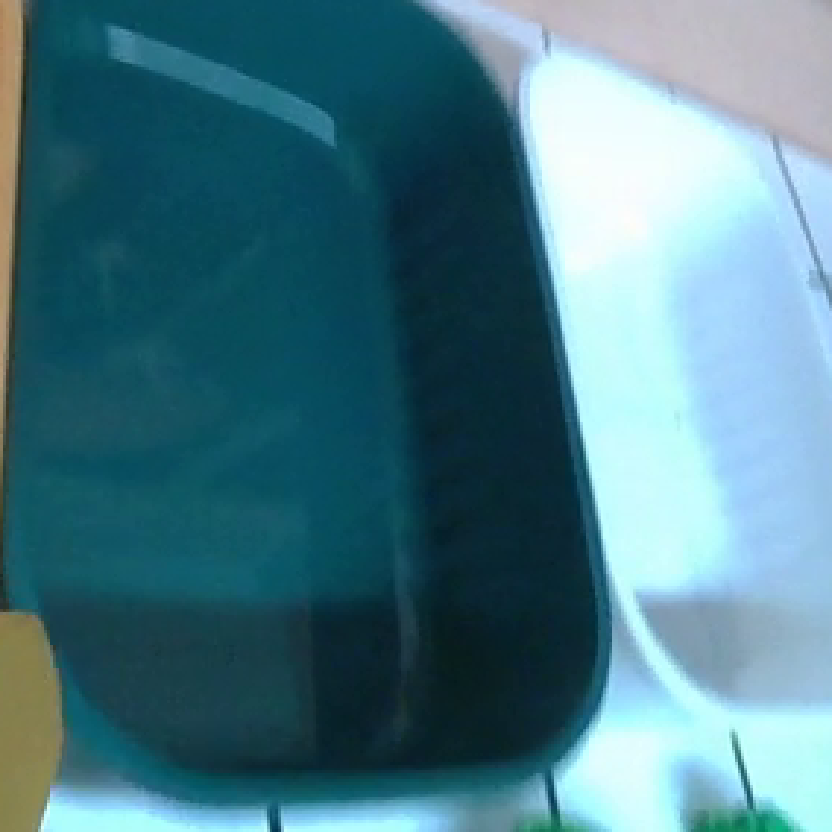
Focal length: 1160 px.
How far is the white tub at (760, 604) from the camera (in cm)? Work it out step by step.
Real size ≈ 23.7 cm
Opposite edges: (676, 105), (767, 716)
Size in the image = √((767 − 676)² + (716 − 105)²) = 618 px
Distance from the camera = focal length × real size / size in the image = 1160 × 23.7 / 618 = 44.5 cm
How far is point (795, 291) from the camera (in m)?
0.478
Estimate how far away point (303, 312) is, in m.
0.370
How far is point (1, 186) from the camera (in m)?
0.240
